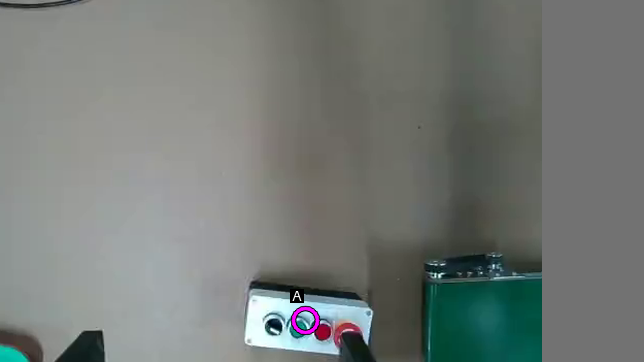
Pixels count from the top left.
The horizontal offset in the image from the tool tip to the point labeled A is 8.2 cm right.
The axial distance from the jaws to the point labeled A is 36.9 cm.
